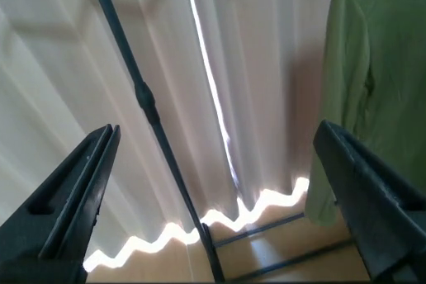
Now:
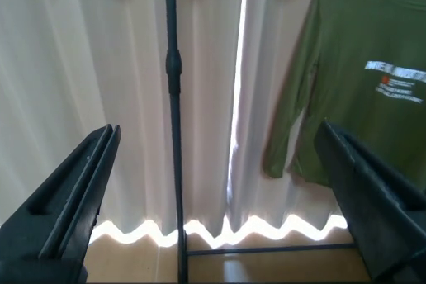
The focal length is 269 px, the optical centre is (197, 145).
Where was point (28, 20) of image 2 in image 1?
out of view
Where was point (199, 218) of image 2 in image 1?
[215, 206]
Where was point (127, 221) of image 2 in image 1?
[150, 231]
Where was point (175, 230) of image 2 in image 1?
[194, 227]
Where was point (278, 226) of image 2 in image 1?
[290, 193]
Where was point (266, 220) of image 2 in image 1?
[277, 191]
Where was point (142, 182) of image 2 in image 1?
[151, 195]
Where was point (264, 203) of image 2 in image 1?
[271, 176]
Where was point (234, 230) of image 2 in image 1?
[250, 209]
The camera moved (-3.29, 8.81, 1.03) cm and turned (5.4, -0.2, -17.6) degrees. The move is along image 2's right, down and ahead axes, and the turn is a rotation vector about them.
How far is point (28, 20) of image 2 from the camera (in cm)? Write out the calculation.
Match in image 1: out of view, so can't triangulate
Estimated depth ≈ 67.0 cm
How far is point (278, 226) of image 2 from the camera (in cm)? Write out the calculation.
Match in image 1: (290, 193)
Lens distortion: small
Without the rotation = (290, 193) rotated by (-5.4, 0.2, 17.6) degrees = (270, 246)
Shift in y = 246 - 226 = 20 px
Pixels from centre = 246 - 145 = 101 px
Depth = (focal length × move down - pixels from centre × move ahead) / shift = (269 × 8.81 - 101 × 1.03) / 20 = (2369.89 - 104.03) / 20 = 2265.86 / 20 = 113.3 cm
